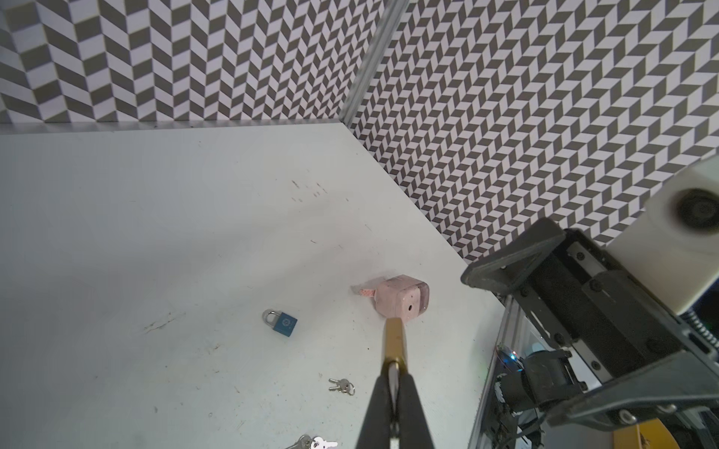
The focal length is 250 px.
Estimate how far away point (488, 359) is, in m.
0.55
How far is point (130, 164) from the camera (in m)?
0.35
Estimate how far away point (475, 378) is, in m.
0.50
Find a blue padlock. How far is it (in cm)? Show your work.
Position in the image: (283, 324)
Edges: (263, 313), (293, 328)
Size in pixels = sqrt((293 - 263)**2 + (328 - 313)**2) = 34 px
Physical size ~ 4.6 cm
Distance from the camera = focal length * physical size / size in pixels = 250 * 4.6 / 34 = 33.8 cm
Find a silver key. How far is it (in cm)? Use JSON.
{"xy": [345, 387], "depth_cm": 35.1}
